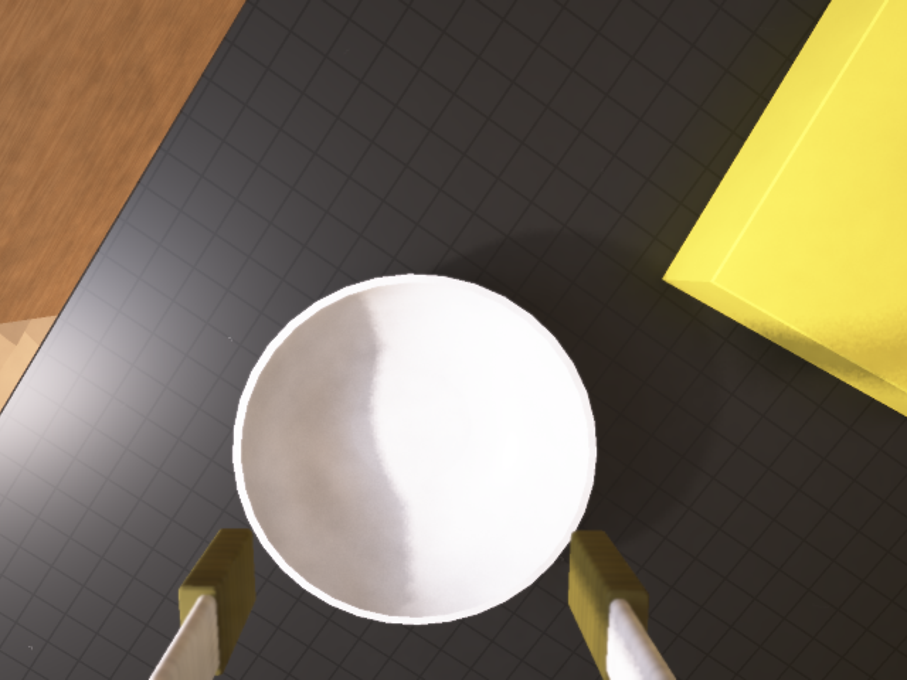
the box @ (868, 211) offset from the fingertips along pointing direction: 91 millimeters
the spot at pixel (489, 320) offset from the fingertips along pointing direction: 104 millimeters
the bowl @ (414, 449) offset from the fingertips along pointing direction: 123 millimeters
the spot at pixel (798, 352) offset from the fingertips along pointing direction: 123 millimeters
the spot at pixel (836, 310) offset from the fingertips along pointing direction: 90 millimeters
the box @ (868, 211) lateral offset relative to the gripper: 170 millimeters right
